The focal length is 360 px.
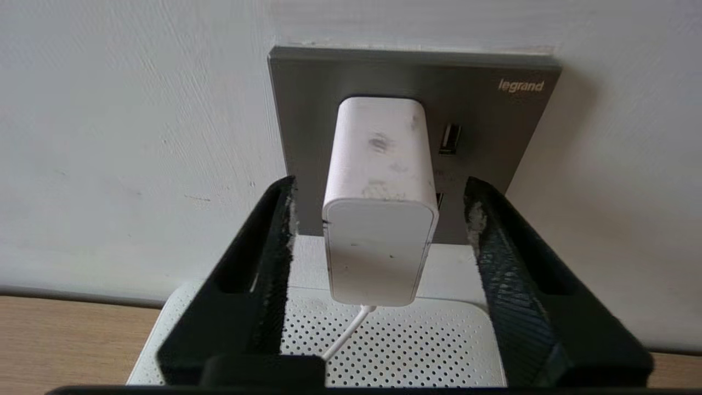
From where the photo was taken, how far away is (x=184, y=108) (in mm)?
138

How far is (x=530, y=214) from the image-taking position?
0.161 m

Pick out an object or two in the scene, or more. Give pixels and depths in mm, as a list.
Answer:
- dark grey metal wall socket (306, 109): 121 mm
- flat white perforated router (439, 351): 215 mm
- small white cube-shaped adapter (378, 203): 87 mm

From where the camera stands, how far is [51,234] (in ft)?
0.718

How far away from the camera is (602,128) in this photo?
125 millimetres

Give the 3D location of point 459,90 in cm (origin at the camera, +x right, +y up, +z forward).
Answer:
(3.4, 3.5, 11.1)

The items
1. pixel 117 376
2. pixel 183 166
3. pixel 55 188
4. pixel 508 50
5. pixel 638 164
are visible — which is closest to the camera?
pixel 508 50

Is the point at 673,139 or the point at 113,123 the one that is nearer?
the point at 673,139

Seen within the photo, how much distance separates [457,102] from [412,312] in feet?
0.517

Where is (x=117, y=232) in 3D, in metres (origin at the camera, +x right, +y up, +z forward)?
(-0.139, -0.018, 0.209)

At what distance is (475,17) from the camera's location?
0.103 m

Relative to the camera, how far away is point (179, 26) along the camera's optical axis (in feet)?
0.375

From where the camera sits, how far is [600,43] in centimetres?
10.4

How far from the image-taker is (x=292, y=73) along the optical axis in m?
0.112

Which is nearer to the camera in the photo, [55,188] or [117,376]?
[55,188]

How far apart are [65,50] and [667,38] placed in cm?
19.5

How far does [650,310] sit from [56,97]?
0.325 metres

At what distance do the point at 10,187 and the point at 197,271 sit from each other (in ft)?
0.350
